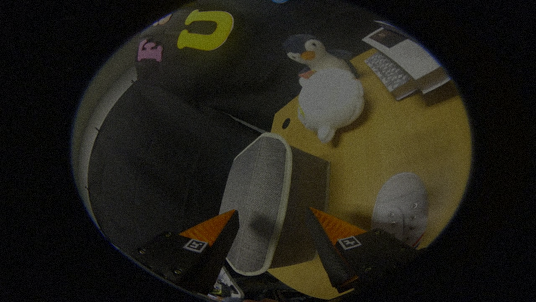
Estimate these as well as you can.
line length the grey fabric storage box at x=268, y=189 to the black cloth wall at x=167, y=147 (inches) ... 34.5
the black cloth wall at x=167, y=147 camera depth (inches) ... 28.0
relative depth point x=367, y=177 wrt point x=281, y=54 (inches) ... -7.7
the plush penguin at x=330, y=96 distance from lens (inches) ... 8.6
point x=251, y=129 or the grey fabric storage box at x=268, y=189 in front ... grey fabric storage box at x=268, y=189
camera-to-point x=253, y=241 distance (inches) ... 5.9
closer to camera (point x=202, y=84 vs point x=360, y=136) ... point x=360, y=136
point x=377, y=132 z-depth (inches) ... 8.0
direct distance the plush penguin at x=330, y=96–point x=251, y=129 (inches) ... 34.4
